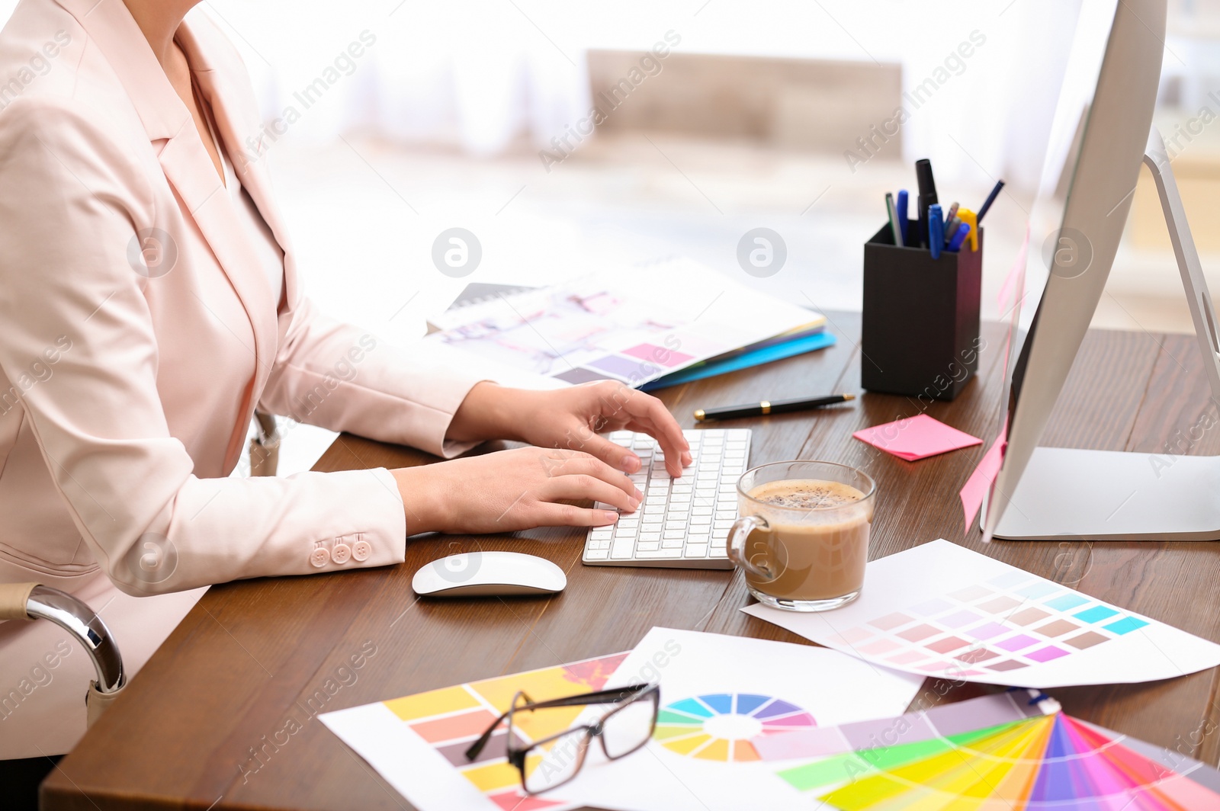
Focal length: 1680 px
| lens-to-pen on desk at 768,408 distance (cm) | 123.1 |
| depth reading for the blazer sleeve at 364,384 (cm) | 124.0 |
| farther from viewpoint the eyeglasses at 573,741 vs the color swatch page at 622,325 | color swatch page |
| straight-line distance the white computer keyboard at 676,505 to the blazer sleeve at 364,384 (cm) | 27.5 |
